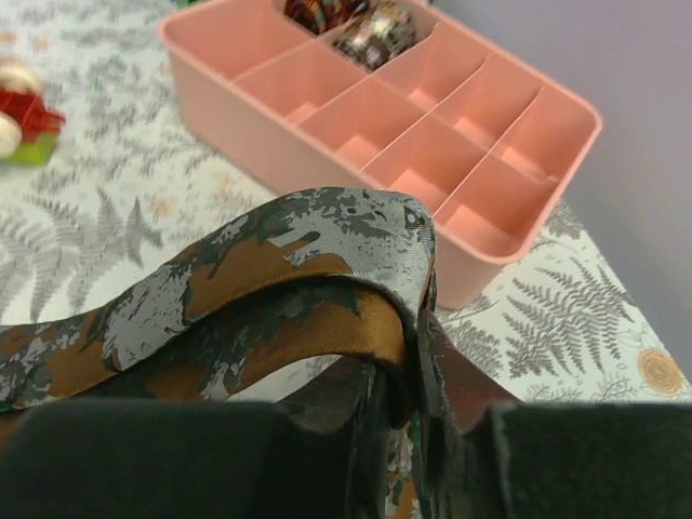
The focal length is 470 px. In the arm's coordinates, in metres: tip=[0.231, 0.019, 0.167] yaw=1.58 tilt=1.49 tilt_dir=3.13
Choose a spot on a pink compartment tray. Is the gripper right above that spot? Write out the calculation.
Pink compartment tray: pixel (451, 129)
Spot straight below the gripper: (404, 322)
Error right in the picture ≈ 0.062 m
Error up in the picture ≈ 0.230 m
Picture right, in the arm's axes = (cos(yaw), sin(yaw)) = (cos(1.58), sin(1.58)) = (-0.009, 1.000)
Picture up, in the arm's axes = (-sin(yaw), cos(yaw)) = (-1.000, -0.009)
Move = error right * picture right + error up * picture up = 0.062 * (-0.009, 1.000) + 0.230 * (-1.000, -0.009) = (-0.231, 0.060) m
Goal = tip + move = (0.231, 0.019) + (-0.231, 0.060) = (0.000, 0.079) m
Distance to move = sqrt((-0.231)^2 + 0.060^2) = 0.239 m
Lined up (within 0.02 m)? 0.239 >= 0.02, so no
